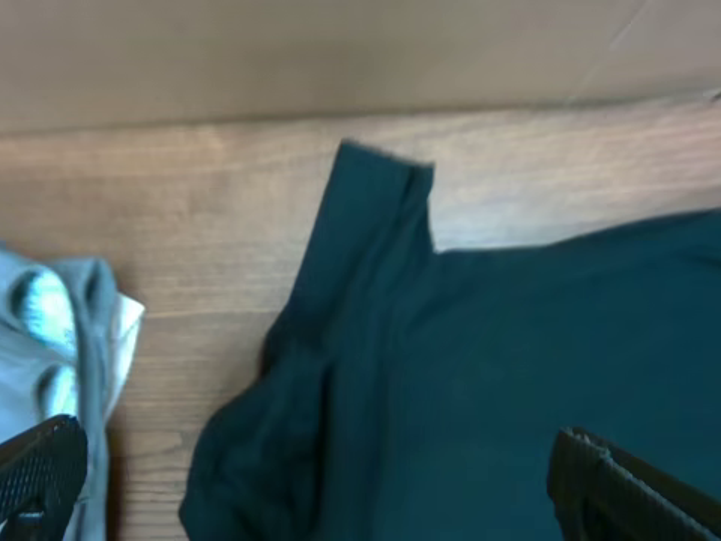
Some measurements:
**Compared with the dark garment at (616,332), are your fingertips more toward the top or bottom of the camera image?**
bottom

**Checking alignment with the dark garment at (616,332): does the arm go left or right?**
right

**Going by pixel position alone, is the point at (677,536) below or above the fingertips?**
below

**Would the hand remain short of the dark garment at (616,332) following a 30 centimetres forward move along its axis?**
no

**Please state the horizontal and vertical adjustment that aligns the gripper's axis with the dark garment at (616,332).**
right 22.2 centimetres, down 12.9 centimetres

